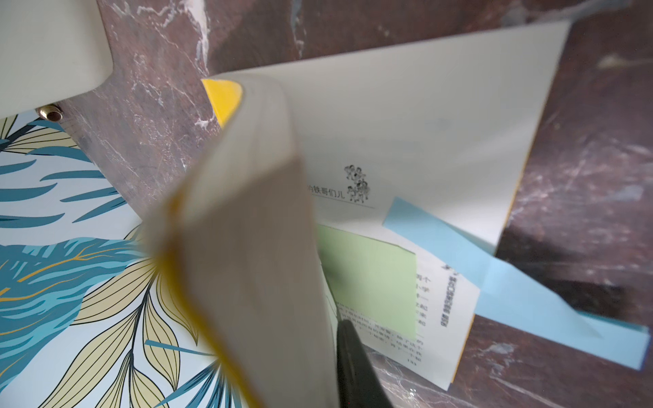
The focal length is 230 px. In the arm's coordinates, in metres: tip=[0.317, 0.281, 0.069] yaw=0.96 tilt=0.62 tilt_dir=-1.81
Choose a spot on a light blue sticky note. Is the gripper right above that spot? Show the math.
Light blue sticky note: at (515, 301)
Going straight down, the gripper lands at: (375, 244)
Gap right in the image ~ 0.063 m
Gap up in the image ~ 0.008 m, ignoring height (the point only appears below the landing spot because of the viewpoint)
Image right, in the arm's axes = (cos(yaw), sin(yaw)) = (cos(0.96), sin(0.96)) = (0.574, 0.819)
Image up, in the arm's axes = (-sin(yaw), cos(yaw)) = (-0.819, 0.574)
Move = gap right * image right + gap up * image up = 0.063 * (0.574, 0.819) + 0.008 * (-0.819, 0.574) = (0.030, 0.056) m
New position = tip + move = (0.317, 0.281) + (0.030, 0.056) = (0.347, 0.337) m
Length of the move = sqrt(0.030**2 + 0.056**2) = 0.064 m
Lined up (within 0.02 m)? 0.064 >= 0.02, so no
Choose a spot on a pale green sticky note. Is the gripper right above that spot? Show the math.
Pale green sticky note: at (370, 269)
Going straight down, the gripper lands at: (375, 244)
Gap right in the image ~ 0.000 m
Gap up in the image ~ -0.022 m
Image right, in the arm's axes = (cos(yaw), sin(yaw)) = (cos(0.96), sin(0.96)) = (0.574, 0.819)
Image up, in the arm's axes = (-sin(yaw), cos(yaw)) = (-0.819, 0.574)
Move = gap right * image right + gap up * image up = 0.000 * (0.574, 0.819) + (-0.022) * (-0.819, 0.574) = (0.018, -0.013) m
New position = tip + move = (0.317, 0.281) + (0.018, -0.013) = (0.335, 0.268) m
Length of the move = sqrt(0.018**2 + (-0.013)**2) = 0.022 m
Lined up (within 0.02 m)? 0.022 >= 0.02, so no
